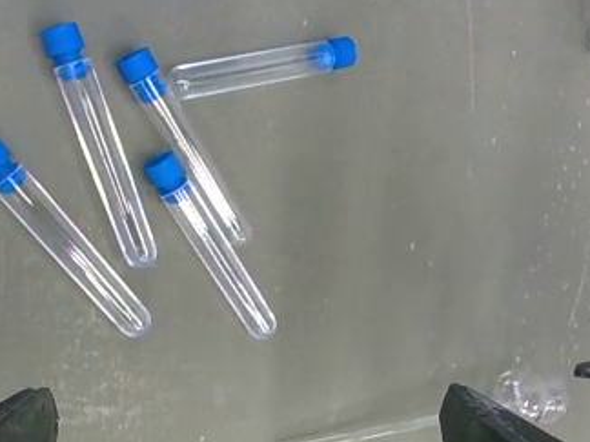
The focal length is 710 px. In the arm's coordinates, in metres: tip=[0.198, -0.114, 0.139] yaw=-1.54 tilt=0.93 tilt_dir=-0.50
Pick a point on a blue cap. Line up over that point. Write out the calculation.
Blue cap: at (164, 168)
Where the gripper would land: (49, 335)
Offset right in the picture ~ 0.043 m
Offset up in the picture ~ 0.061 m
Picture right, in the arm's axes = (cos(yaw), sin(yaw)) = (cos(-1.54), sin(-1.54)) = (0.031, -1.000)
Picture up, in the arm's axes = (-sin(yaw), cos(yaw)) = (1.000, 0.031)
Move = offset right * picture right + offset up * picture up = 0.043 * (0.031, -1.000) + 0.061 * (1.000, 0.031) = (0.062, -0.041) m
Target = tip + move = (0.198, -0.114) + (0.062, -0.041) = (0.260, -0.155) m
Distance to move = sqrt(0.062**2 + (-0.041)**2) = 0.074 m
Lined up before moving (within 0.02 m)? 0.074 >= 0.02, so no
